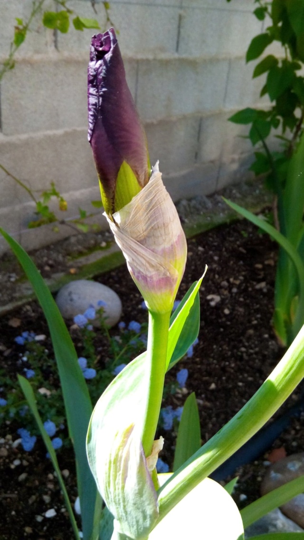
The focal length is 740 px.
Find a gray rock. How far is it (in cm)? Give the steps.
Location: (88, 298)
Endpoints: (57, 294), (121, 306)
Apparent size = √((121 - 57)² + (306 - 294)²) = 65 px
Real size ≈ 13.7 cm
Depth = focal length · real size / apparent size = 740 · 13.7 / 65 = 156.0 cm
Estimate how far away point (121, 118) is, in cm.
48.5
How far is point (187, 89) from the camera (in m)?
2.052
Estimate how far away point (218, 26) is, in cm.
205.4
